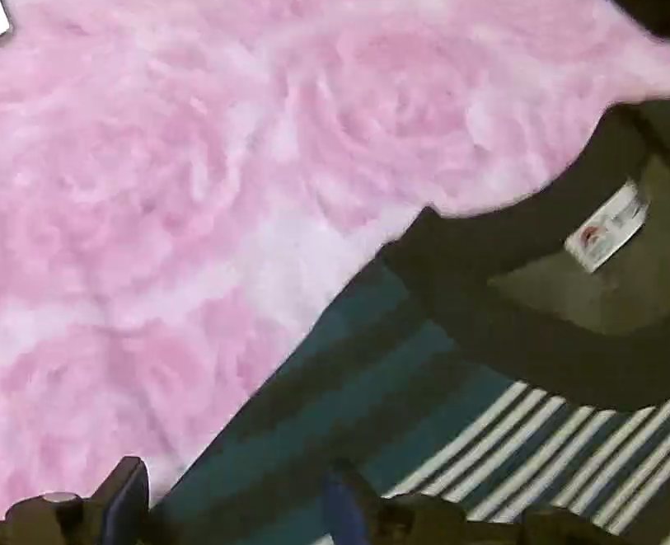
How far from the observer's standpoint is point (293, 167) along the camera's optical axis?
0.249 meters

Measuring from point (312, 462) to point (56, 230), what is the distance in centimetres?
13.4

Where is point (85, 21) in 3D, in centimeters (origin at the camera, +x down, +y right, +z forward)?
(-14.2, -13.1, 30.1)

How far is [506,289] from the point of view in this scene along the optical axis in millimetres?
223

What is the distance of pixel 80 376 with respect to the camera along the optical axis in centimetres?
19.3

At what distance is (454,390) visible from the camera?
19.9cm

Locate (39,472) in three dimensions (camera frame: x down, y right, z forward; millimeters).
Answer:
(63, -94, 174)

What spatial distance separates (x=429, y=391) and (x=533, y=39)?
219mm

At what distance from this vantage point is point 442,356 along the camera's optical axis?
206 mm

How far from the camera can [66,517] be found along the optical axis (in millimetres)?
93

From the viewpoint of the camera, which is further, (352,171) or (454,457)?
(352,171)

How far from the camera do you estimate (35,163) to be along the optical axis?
0.243 m

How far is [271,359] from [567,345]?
0.346 feet

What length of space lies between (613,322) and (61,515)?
0.200 meters

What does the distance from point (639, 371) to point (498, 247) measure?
72 millimetres

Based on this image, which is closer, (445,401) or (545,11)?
(445,401)

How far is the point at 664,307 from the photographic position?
0.734ft

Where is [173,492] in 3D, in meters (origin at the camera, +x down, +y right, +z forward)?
(0.066, -0.048, 0.174)

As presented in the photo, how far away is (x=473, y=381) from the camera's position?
0.661 ft

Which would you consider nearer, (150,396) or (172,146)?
(150,396)

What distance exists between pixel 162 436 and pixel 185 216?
87 mm

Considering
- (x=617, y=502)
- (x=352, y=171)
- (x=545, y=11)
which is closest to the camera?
(x=617, y=502)

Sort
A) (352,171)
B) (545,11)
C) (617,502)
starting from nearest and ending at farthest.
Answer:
(617,502) < (352,171) < (545,11)
